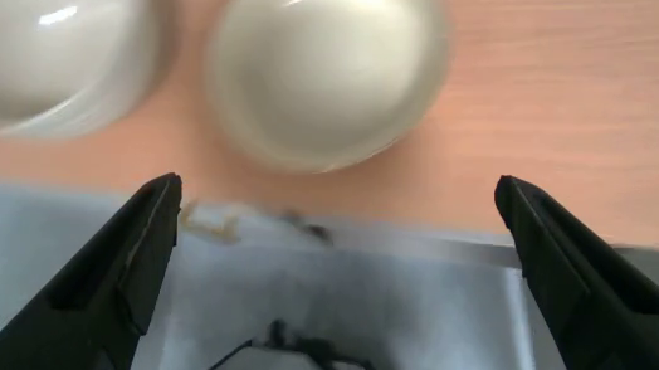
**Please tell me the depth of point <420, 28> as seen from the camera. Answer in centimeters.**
About 28.6 cm.

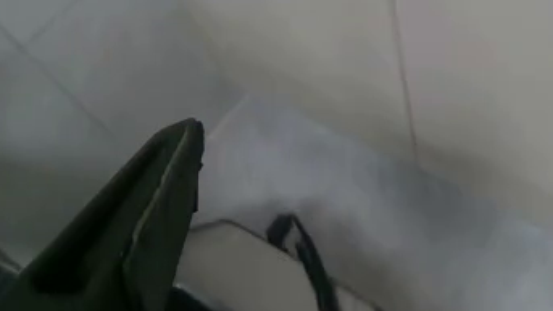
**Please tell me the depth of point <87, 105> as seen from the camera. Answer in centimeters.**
About 86.4 cm.

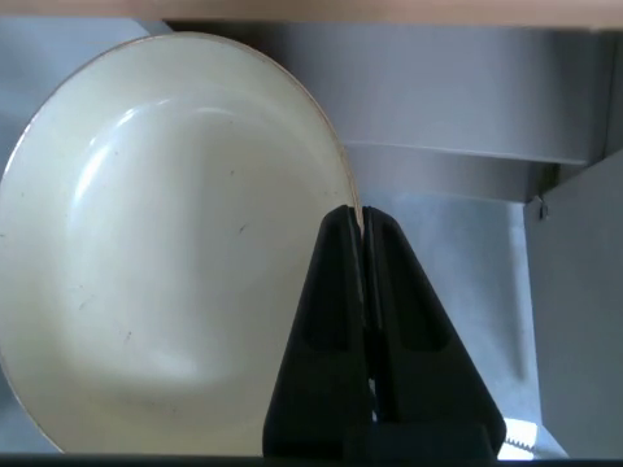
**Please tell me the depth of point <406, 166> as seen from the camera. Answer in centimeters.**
About 84.6 cm.

